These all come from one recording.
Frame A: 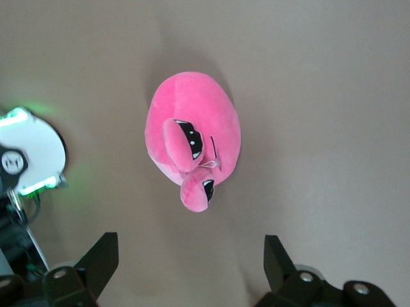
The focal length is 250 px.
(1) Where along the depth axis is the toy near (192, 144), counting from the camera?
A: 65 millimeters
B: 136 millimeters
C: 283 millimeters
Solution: C
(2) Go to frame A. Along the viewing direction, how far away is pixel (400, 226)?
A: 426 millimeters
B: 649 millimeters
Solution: A
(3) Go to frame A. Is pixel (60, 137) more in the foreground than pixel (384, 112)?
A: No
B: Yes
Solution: A
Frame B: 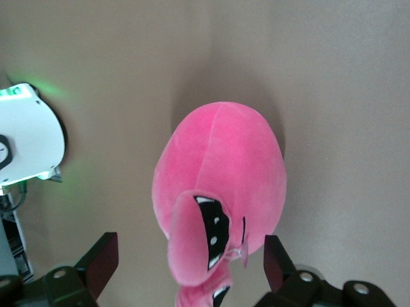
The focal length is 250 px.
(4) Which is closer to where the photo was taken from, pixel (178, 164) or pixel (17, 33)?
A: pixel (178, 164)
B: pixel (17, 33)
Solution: A
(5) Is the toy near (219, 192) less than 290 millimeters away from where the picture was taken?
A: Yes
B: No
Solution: A
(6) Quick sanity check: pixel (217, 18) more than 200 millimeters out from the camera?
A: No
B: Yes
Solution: B
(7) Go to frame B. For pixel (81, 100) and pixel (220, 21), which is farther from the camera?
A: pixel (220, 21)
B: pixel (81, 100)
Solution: B
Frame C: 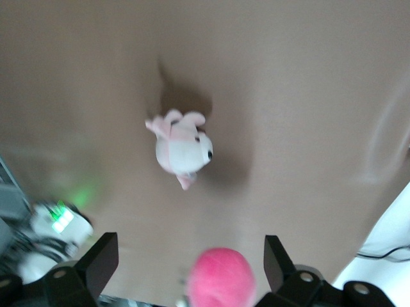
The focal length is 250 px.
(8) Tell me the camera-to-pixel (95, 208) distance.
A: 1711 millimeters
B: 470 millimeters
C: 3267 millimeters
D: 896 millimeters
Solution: D
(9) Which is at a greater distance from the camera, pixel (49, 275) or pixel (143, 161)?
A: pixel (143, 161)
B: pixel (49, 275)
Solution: A
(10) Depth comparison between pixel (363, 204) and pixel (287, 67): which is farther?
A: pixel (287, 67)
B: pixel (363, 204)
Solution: B
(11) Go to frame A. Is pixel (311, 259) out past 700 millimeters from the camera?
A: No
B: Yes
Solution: A
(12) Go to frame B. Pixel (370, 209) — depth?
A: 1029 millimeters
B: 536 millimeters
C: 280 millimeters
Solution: C
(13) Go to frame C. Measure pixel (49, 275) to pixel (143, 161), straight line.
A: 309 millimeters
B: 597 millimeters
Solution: B
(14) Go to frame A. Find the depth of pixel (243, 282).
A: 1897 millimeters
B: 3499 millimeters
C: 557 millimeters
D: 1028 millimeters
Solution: C
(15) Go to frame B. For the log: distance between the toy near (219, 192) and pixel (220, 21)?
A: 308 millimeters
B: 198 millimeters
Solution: B
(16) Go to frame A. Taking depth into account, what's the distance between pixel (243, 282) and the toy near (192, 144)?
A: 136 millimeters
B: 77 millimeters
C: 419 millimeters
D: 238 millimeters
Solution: C
